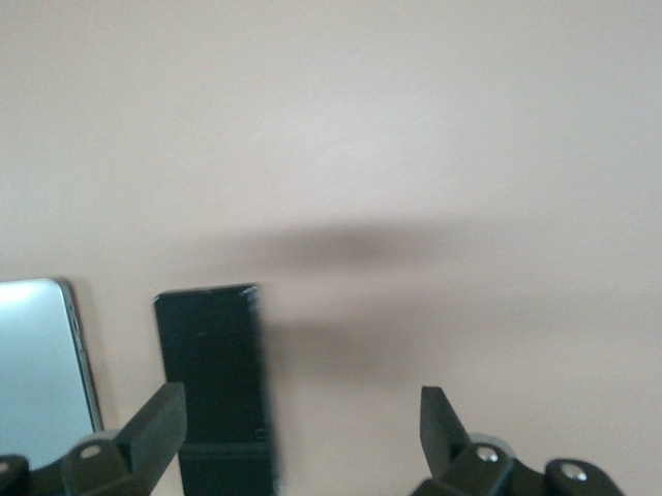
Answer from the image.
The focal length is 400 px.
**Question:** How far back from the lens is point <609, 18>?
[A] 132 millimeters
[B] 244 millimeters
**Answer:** B

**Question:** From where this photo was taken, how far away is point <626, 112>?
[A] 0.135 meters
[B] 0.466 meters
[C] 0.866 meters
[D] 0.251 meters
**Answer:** D

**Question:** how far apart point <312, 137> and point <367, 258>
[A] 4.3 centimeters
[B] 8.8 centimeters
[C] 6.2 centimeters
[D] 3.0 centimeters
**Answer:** B

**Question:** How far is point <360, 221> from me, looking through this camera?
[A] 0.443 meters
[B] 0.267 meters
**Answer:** B

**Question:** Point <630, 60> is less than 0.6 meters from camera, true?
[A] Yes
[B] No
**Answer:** A

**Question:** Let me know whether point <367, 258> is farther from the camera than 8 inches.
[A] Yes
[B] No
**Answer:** A

